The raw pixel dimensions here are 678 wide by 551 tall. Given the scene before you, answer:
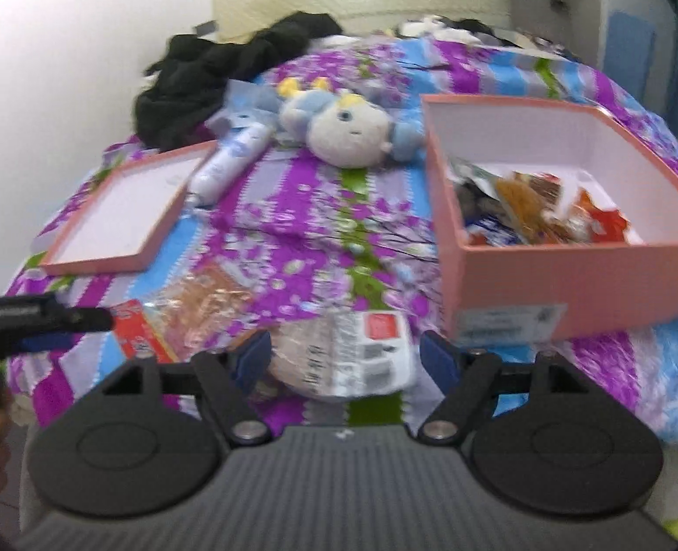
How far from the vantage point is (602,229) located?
0.266m

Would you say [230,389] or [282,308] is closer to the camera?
[230,389]

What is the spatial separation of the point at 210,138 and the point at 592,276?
0.787 meters

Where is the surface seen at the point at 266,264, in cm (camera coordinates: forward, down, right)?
(38.4, -1.3, -8.7)

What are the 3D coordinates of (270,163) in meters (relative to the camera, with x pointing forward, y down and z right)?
(0.558, -0.203, -0.126)

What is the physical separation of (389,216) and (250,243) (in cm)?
18.1

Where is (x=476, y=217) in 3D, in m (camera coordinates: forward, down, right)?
(0.306, -0.058, 0.139)

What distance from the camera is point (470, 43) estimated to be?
98.4 centimetres

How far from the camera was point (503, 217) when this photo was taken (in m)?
0.290

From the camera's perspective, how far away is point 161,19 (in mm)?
1434

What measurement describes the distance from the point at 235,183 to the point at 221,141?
23.5 cm

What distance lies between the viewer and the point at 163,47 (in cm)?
157.9

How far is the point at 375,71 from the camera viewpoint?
2.019 ft

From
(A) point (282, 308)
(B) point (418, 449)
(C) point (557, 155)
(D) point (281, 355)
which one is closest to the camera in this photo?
(B) point (418, 449)

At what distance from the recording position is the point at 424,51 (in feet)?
2.057

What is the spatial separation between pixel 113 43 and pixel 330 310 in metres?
1.979

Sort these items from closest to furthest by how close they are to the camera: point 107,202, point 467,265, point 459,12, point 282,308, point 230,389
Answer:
point 230,389
point 467,265
point 282,308
point 107,202
point 459,12

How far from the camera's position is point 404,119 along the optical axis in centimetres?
57.1

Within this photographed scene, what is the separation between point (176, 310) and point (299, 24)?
1069 mm

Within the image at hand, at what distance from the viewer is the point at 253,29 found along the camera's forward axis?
150.9 centimetres

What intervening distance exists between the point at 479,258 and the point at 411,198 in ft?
0.875

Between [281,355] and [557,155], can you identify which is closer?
[281,355]

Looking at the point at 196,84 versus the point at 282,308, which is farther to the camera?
the point at 196,84
